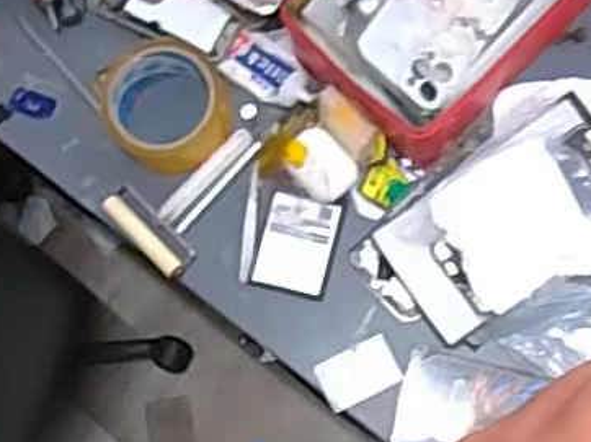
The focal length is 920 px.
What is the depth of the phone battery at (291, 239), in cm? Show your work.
Opposite edges: (307, 198), (284, 292)
Physical size ≈ 7.7 cm
Size in the image = √((307 - 284)² + (292 - 198)²) = 97 px
Depth = focal length × physical size / size in the image = 920 × 7.7 / 97 = 73.0 cm
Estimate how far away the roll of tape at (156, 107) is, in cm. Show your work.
Opposite edges: (122, 56), (209, 158)
Physical size ≈ 10.6 cm
Size in the image = √((209 - 122)² + (158 - 56)²) = 134 px
Depth = focal length × physical size / size in the image = 920 × 10.6 / 134 = 72.8 cm
